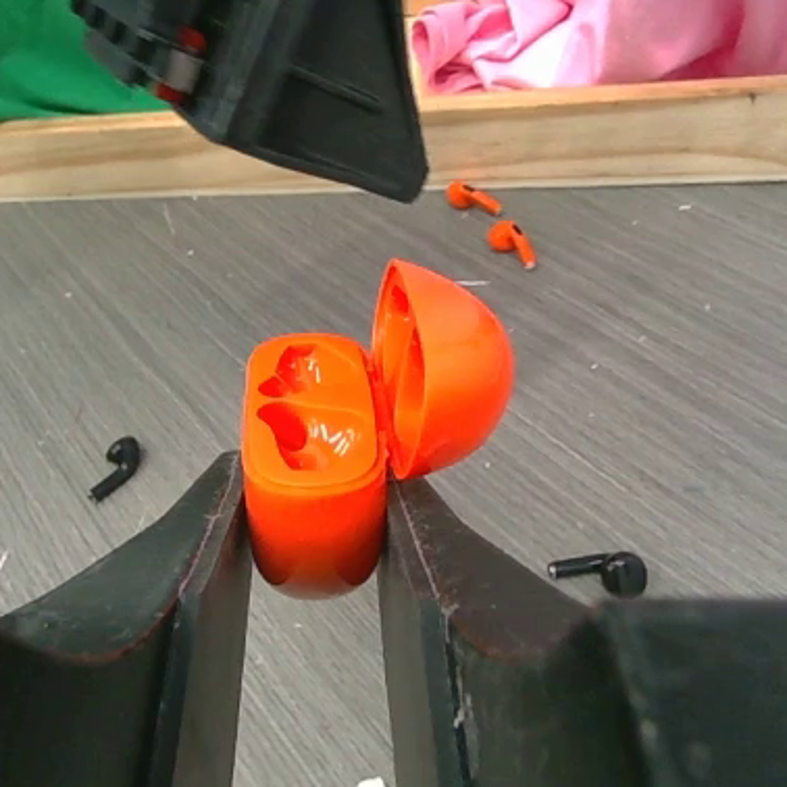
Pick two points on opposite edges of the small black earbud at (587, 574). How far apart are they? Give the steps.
Physical size ≈ 3.2 cm
Endpoints: (550, 574), (646, 574)
Size in pixels = 646 - 550 = 96 px
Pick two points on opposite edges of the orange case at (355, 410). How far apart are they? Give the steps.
Physical size ≈ 4.7 cm
Endpoints: (250, 535), (460, 287)
Size in pixels = √((460 - 250)² + (535 - 287)²) = 325 px
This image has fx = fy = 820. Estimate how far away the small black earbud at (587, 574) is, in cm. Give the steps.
Distance = focal length × physical size / size in pixels = 820 × 3.2 / 96 = 27.3 cm
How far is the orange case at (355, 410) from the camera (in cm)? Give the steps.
Distance = focal length × physical size / size in pixels = 820 × 4.7 / 325 = 11.9 cm
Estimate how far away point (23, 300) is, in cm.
46.4
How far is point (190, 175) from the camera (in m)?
0.498
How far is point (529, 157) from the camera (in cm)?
43.9
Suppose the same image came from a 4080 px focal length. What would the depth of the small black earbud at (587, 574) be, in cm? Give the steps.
Distance = focal length × physical size / size in pixels = 4080 × 3.2 / 96 = 136.0 cm
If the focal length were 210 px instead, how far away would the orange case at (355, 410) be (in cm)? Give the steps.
Distance = focal length × physical size / size in pixels = 210 × 4.7 / 325 = 3.0 cm
